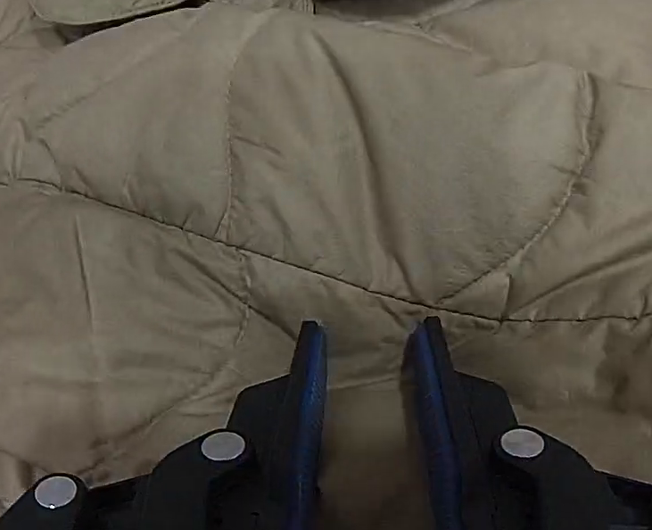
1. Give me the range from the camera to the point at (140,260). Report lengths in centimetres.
~13.1 centimetres.
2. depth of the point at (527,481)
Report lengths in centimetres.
~7.0 centimetres.
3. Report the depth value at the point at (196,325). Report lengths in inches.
~4.9 inches.
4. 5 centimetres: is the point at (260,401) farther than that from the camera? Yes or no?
Yes.
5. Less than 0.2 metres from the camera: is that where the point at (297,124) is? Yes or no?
Yes.
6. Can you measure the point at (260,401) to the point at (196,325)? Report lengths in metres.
~0.036 metres.
